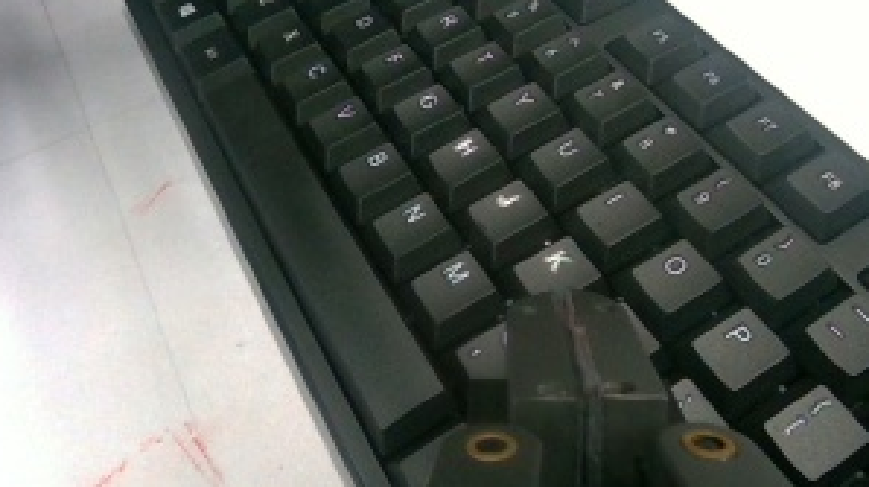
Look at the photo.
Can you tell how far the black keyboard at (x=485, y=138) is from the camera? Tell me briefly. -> The z-distance from the camera to the black keyboard at (x=485, y=138) is 0.148 metres.
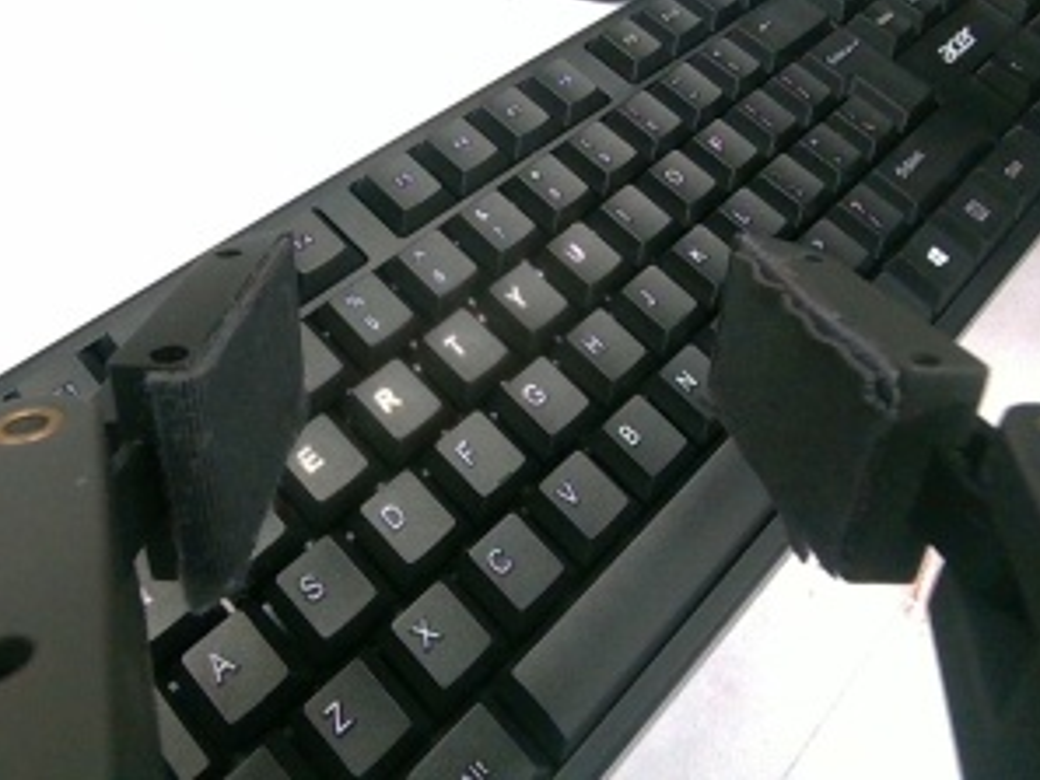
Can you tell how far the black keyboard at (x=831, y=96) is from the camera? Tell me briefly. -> The z-distance from the camera to the black keyboard at (x=831, y=96) is 0.211 metres.
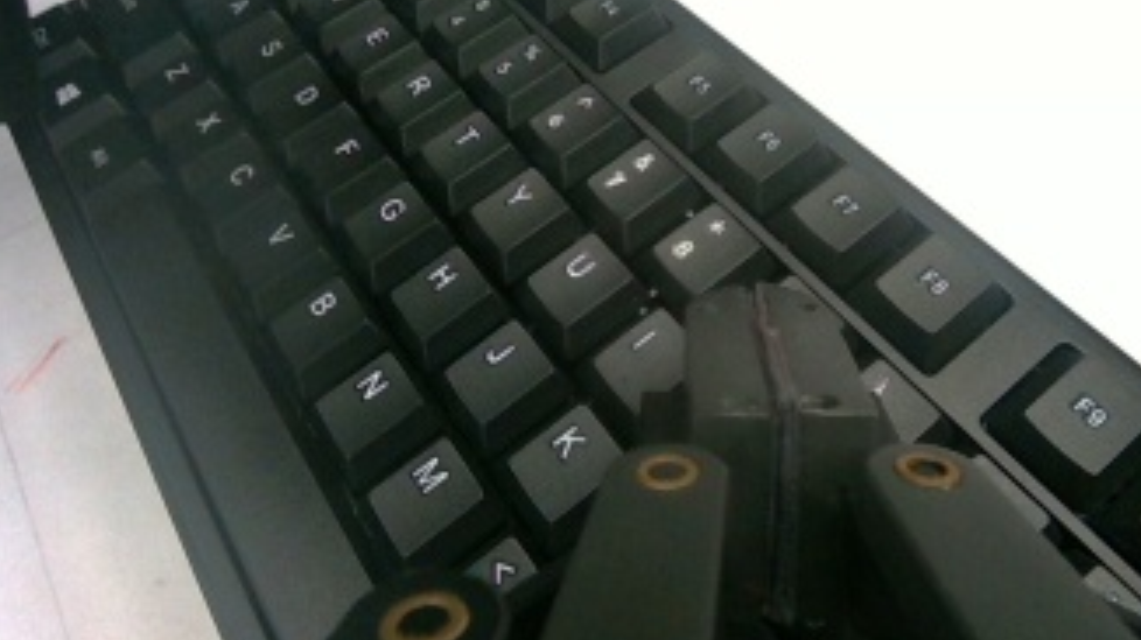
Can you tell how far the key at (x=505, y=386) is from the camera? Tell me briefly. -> The z-distance from the camera to the key at (x=505, y=386) is 0.116 metres.
